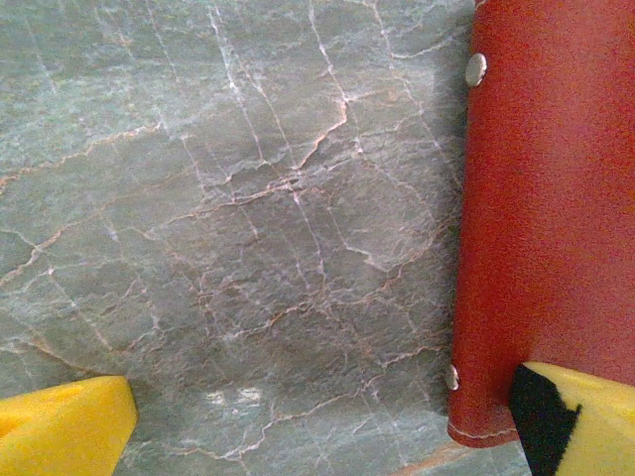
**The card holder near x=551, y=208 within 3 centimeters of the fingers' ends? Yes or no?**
no

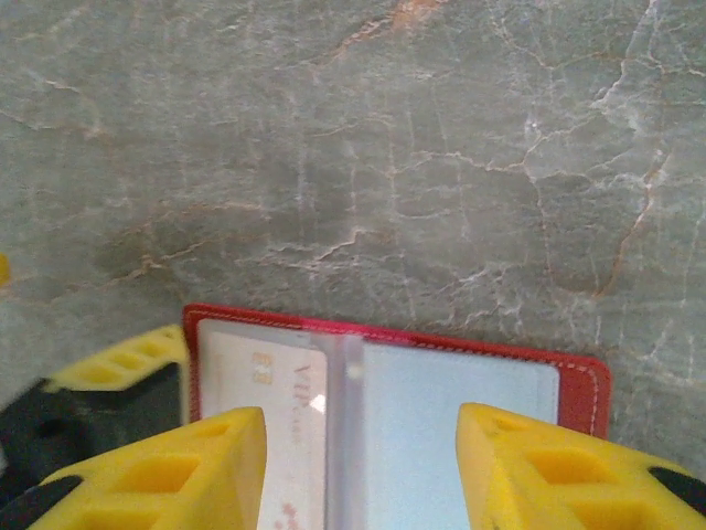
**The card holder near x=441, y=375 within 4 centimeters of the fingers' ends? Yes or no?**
no

